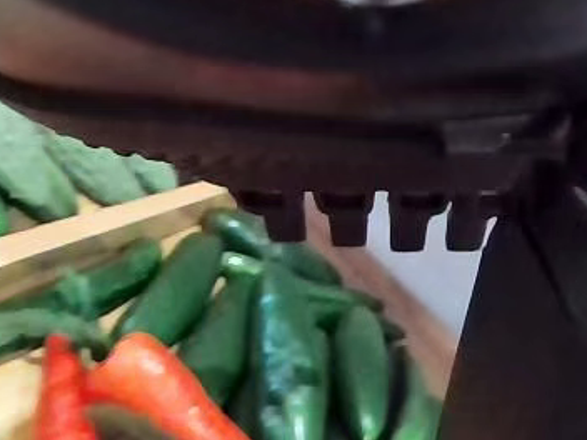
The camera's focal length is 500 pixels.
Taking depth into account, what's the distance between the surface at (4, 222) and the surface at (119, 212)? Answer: ~2.3 inches
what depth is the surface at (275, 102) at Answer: ~2.1 inches
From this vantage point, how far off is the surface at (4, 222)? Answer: ~11.9 inches
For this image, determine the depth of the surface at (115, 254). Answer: ~13.2 inches
